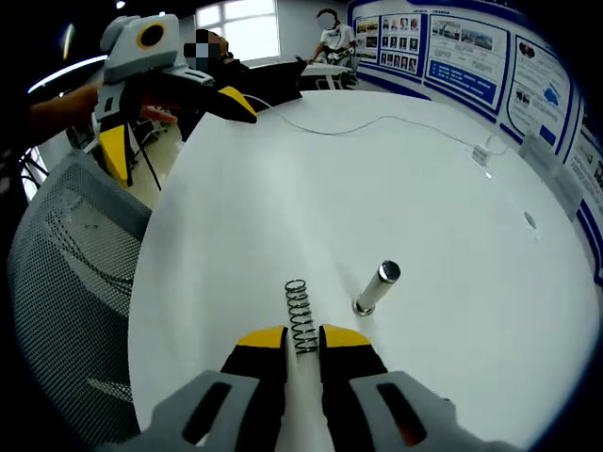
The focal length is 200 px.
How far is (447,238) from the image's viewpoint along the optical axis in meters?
0.167

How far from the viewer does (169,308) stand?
5.20 inches

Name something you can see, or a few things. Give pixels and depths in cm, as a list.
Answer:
- spring (301,314): 12.9 cm

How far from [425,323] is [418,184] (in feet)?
0.578

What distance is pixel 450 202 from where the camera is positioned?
0.200m

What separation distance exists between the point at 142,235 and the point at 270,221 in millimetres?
184

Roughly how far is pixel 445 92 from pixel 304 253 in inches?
108.34

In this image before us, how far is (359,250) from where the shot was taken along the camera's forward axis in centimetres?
16.5

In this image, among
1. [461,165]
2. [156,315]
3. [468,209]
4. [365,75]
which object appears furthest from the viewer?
[365,75]

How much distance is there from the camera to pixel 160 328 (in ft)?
0.394

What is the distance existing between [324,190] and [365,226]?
0.205 ft

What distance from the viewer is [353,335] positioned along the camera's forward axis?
0.283 ft

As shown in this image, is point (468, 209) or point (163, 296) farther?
point (468, 209)

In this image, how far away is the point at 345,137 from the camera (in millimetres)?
302

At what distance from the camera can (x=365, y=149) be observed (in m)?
0.275

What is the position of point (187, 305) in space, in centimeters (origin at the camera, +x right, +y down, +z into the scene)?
(-9.7, 5.9, 13.5)

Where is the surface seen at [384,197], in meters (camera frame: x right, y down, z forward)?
(0.089, -0.040, 0.206)

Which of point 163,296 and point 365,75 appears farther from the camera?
point 365,75
